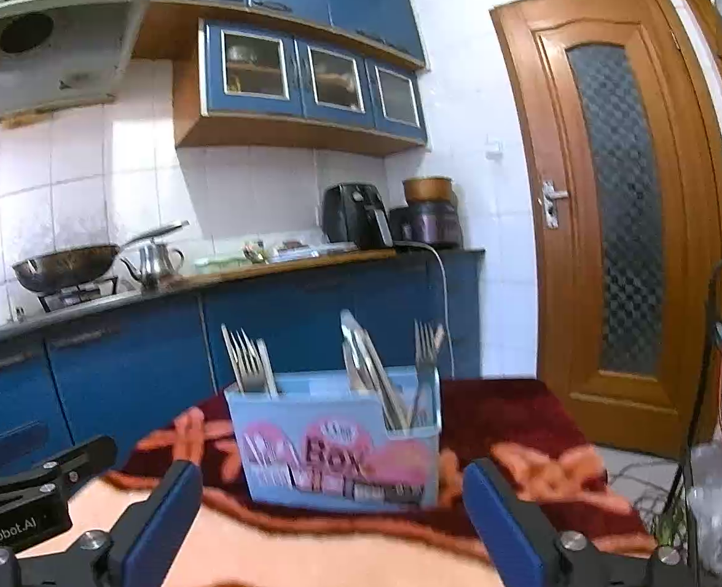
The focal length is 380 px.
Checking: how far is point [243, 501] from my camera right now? around 0.31 meters
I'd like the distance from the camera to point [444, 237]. around 1.55 meters
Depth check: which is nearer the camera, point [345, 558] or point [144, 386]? point [345, 558]
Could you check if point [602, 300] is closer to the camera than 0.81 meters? no
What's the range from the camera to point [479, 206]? around 1.61 meters
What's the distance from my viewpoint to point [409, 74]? around 1.64 meters
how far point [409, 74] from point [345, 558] around 1.93 meters
